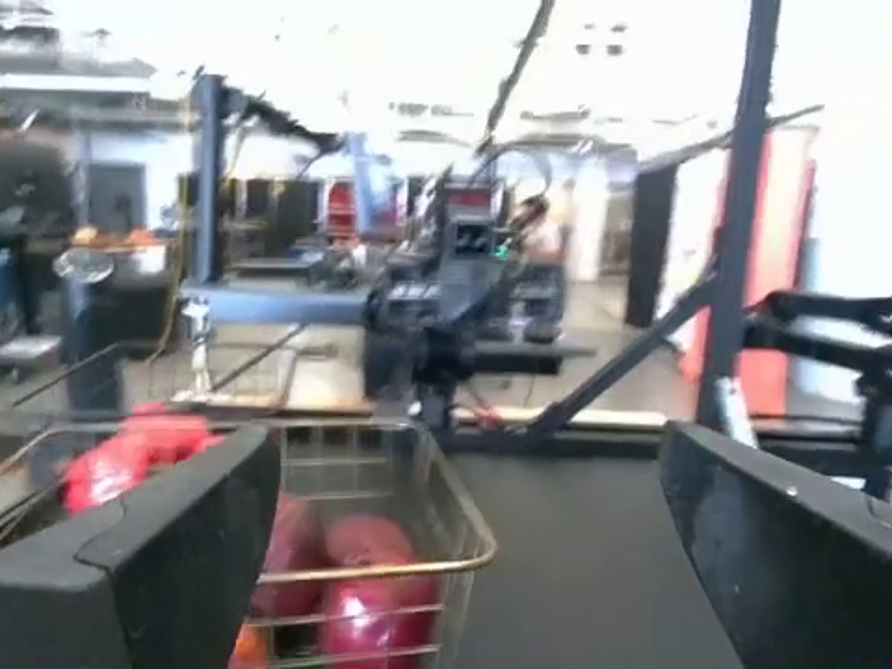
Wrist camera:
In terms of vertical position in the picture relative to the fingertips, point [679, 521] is further down.
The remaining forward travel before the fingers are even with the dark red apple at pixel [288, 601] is 175 millimetres.
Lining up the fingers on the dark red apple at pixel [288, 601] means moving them 85 millimetres left and 202 millimetres down.
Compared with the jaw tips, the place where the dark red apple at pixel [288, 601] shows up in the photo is lower.
